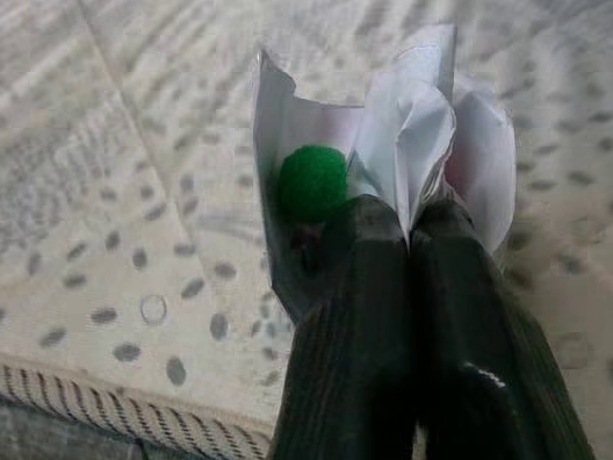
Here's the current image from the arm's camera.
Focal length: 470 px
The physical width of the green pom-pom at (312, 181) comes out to 1.5 centimeters.
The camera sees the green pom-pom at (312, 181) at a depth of 10.2 centimeters.
